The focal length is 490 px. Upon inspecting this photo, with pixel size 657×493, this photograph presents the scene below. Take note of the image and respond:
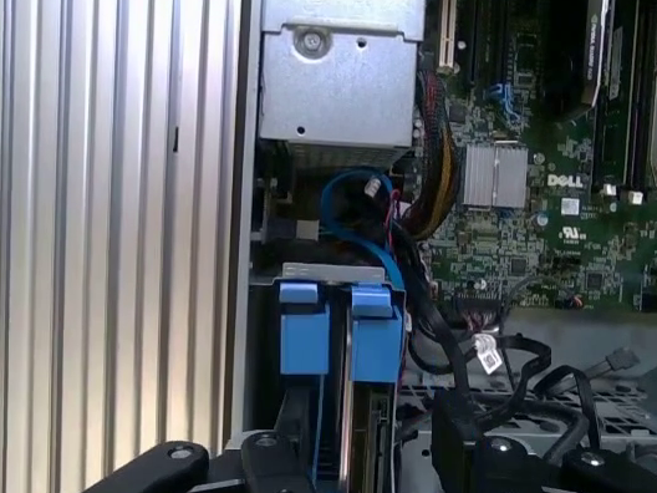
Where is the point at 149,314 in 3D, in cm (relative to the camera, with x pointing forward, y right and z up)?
(37.3, -13.6, -5.2)

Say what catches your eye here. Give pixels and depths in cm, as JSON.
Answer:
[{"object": "disk", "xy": [370, 451], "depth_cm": 21.1}]

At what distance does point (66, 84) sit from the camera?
36.4 cm

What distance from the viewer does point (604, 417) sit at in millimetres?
304

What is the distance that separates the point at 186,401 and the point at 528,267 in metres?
0.275

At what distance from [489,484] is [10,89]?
1.348 ft

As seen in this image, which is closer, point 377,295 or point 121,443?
point 377,295

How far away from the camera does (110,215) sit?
369mm

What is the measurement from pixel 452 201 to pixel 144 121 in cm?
23.6

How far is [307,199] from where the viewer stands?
291mm

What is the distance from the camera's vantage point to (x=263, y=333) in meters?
0.218

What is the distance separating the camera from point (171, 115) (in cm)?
37.1

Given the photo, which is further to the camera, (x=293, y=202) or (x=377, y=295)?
(x=293, y=202)

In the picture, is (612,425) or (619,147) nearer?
(612,425)

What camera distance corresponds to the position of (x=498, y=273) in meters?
0.350

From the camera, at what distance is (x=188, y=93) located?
37.1cm

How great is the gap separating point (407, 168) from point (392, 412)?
18.1 cm

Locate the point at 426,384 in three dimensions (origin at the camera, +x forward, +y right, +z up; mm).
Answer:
(352, 71, -99)
